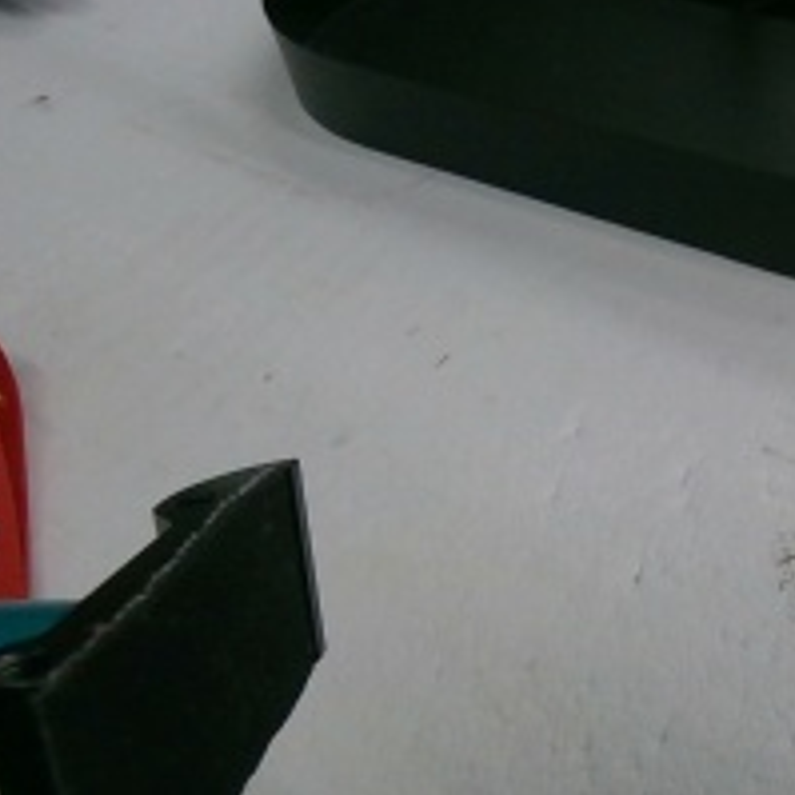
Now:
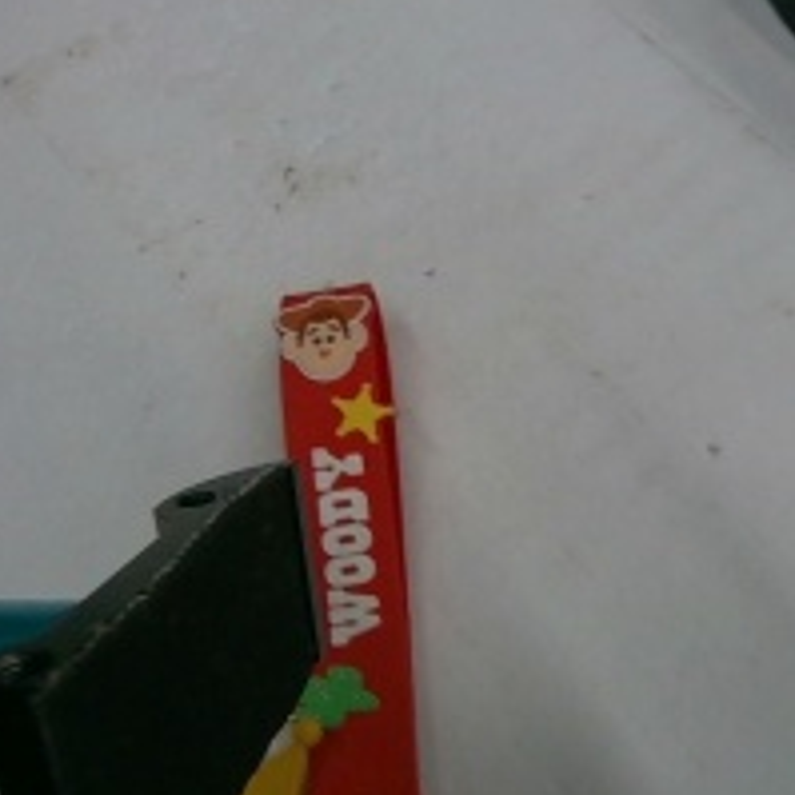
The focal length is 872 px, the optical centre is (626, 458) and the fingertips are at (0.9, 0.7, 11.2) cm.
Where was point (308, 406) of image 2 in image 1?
out of view
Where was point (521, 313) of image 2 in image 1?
[123, 335]
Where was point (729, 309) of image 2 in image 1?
[280, 294]
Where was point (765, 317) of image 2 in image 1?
[306, 292]
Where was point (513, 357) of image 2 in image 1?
[115, 363]
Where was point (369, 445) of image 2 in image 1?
out of view
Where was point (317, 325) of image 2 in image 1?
out of view
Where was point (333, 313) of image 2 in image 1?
out of view
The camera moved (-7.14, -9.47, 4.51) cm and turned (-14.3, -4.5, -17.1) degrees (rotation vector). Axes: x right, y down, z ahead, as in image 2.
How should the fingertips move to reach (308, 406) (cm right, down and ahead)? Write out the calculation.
Same point in image 1: out of view, so can't triangulate
Depth ≈ 14.7 cm
Right of the camera = (x - centre x) × depth / focal length = (308 - 626) × 14.7 / 872 = -5.4 cm
Down from the camera = (y - centre y) × depth / focal length = (406 - 458) × 14.7 / 872 = -0.9 cm
Offset = (right, down, depth) - fingertips = (-5.4, -0.9, 14.7) - (0.9, 0.7, 11.2) = (-6.3, -1.6, 3.5) cm
Between the fingers? no
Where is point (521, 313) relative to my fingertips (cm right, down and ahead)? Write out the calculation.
Same point in image 1: (123, 335)
Lens distortion: small
Corrected for the turn = (123, 335) rotated by (14.3, 4.5, 17.1) degrees = (263, -32)
Parallax in y = -32 - 313 = -345 px
Pixels from centre = -32 - 458 = -490 px
Depth = (focal length × move down - pixels from centre × move ahead) / parallax = (872 × (-9.47) - (-490) × 4.51) / (-345) = (-8257.84 - (-2209.9)) / (-345) = -6047.94 / (-345) = 17.5 cm
Right of the camera = (x - centre x) × depth / focal length = (521 - 626) × 17.5 / 872 = -2.1 cm
Down from the camera = (y - centre y) × depth / focal length = (313 - 458) × 17.5 / 872 = -2.9 cm
Offset = (right, down, depth) - fingertips = (-2.1, -2.9, 17.5) - (0.9, 0.7, 11.2) = (-3.0, -3.6, 6.3) cm
Between the fingers? no
